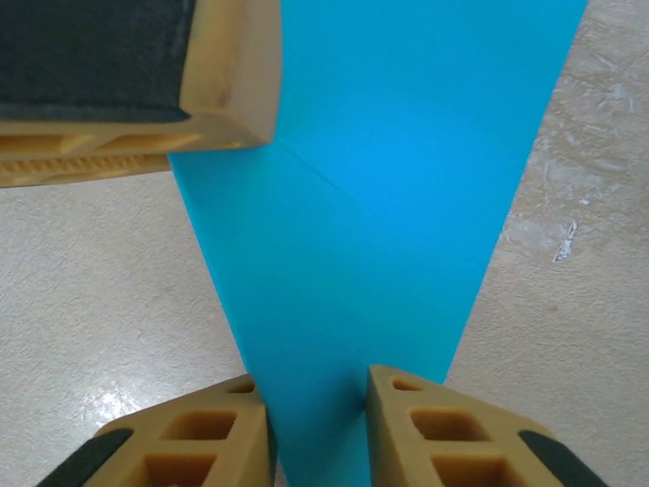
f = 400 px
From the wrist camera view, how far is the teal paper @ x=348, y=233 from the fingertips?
The straight-line distance between the gripper tips and the teal paper @ x=348, y=233 is 1.4 inches.
